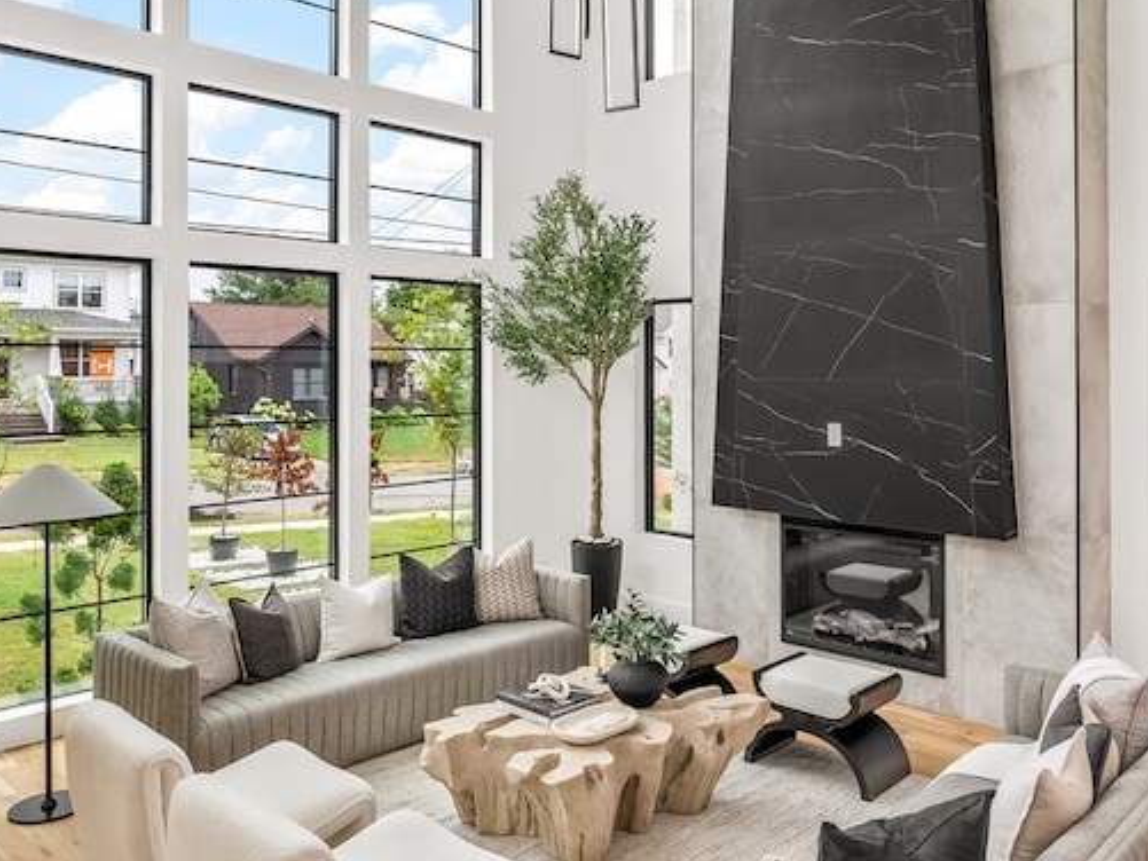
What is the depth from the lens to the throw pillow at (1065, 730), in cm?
275.6
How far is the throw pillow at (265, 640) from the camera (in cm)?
434.8
